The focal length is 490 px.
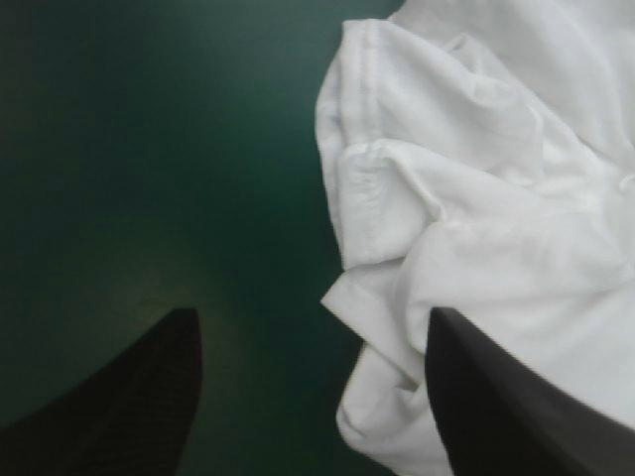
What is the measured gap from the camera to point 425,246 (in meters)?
0.246

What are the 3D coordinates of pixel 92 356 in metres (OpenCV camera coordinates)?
(-0.116, 0.075, 0.261)

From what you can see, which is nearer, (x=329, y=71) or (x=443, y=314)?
(x=443, y=314)

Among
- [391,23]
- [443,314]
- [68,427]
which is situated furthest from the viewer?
[391,23]

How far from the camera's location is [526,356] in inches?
10.02

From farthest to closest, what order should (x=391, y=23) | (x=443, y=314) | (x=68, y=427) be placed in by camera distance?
1. (x=391, y=23)
2. (x=443, y=314)
3. (x=68, y=427)

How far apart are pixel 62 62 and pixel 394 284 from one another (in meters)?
0.193

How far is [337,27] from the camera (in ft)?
0.748

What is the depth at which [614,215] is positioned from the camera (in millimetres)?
242

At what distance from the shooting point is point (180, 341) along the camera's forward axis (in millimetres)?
101

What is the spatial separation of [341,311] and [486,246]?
80mm

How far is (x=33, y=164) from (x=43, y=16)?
7.0 centimetres

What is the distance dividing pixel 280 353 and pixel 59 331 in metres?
0.116

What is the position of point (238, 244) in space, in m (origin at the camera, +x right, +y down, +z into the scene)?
(-0.038, 0.016, 0.248)

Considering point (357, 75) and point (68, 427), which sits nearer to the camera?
point (68, 427)

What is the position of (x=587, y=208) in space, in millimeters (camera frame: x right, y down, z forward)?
(134, -2, 242)

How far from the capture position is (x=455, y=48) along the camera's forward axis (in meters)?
0.230

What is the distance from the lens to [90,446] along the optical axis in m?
0.065

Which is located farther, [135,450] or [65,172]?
[65,172]

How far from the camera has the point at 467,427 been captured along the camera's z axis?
0.094 m

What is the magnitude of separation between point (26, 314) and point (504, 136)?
0.257 metres

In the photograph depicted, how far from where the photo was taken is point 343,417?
0.862 feet

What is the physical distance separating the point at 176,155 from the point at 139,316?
87mm
